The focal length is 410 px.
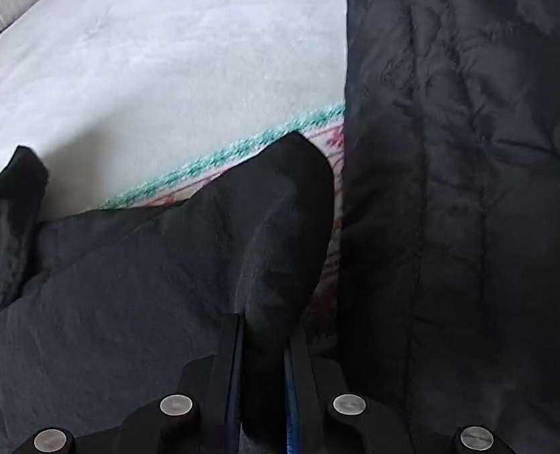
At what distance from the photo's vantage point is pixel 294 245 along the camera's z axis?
4.75 inches

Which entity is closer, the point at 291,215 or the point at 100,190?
the point at 291,215

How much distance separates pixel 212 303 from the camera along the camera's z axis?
0.441 ft

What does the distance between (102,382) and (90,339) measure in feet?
0.061

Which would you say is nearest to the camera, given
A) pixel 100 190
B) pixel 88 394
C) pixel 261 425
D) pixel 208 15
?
pixel 261 425

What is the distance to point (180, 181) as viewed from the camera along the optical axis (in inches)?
10.19

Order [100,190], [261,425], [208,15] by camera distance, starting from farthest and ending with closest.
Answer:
[208,15] > [100,190] > [261,425]

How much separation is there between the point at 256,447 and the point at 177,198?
0.584 feet

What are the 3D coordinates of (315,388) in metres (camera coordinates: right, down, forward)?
(0.008, 0.035, 0.085)

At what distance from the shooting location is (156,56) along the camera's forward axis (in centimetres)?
37.1

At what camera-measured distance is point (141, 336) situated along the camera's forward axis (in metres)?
0.136

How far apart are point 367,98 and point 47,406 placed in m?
0.188

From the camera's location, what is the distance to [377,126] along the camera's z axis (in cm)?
16.0

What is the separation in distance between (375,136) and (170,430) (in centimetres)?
12.9

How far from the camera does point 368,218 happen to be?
0.466 feet

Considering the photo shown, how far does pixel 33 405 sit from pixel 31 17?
3.323ft

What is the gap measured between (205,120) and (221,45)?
3.80 inches

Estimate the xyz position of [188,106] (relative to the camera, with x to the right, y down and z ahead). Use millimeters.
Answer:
(-69, -92, 303)

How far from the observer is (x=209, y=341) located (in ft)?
0.417

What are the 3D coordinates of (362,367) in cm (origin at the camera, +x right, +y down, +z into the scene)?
(2.5, 4.2, 11.8)

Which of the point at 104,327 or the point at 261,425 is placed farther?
the point at 104,327

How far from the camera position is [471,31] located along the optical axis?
0.493 ft

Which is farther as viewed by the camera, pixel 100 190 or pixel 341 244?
pixel 100 190
